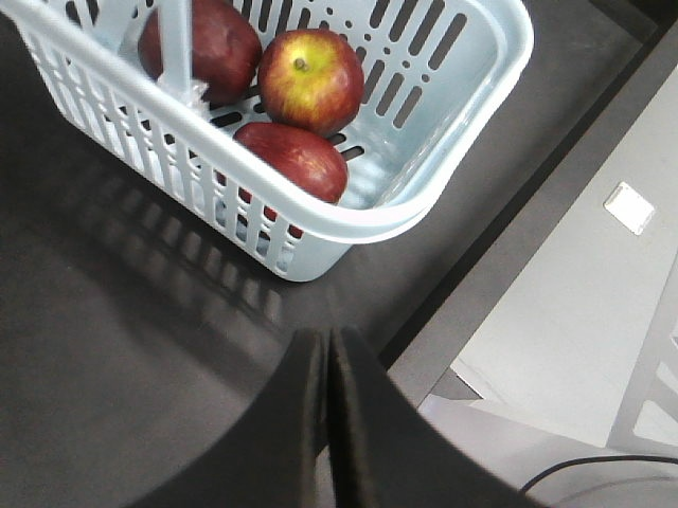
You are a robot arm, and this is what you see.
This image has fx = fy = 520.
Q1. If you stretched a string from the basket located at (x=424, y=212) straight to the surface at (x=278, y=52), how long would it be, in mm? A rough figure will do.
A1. Around 174mm

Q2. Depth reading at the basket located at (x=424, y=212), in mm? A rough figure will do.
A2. Around 239mm

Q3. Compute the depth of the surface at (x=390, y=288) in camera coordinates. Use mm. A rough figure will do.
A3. Around 377mm

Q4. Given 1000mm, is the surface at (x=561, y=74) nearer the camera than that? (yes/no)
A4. Yes

